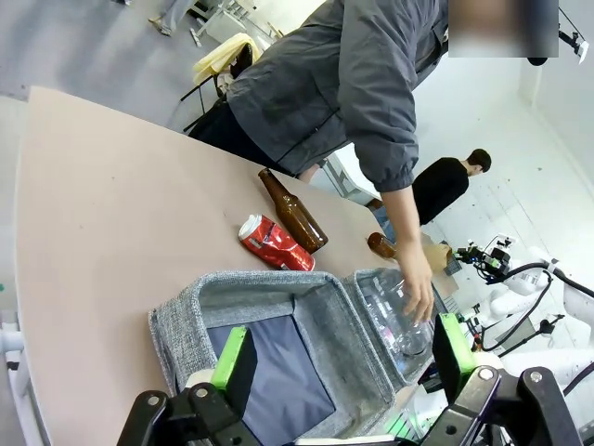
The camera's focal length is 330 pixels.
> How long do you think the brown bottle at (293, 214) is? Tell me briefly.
Around 0.194 m, longest side.
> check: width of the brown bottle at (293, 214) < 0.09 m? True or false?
true
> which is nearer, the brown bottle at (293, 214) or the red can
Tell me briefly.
Pretty sure it's the red can.
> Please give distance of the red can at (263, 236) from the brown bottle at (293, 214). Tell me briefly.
The distance is about 0.141 m.
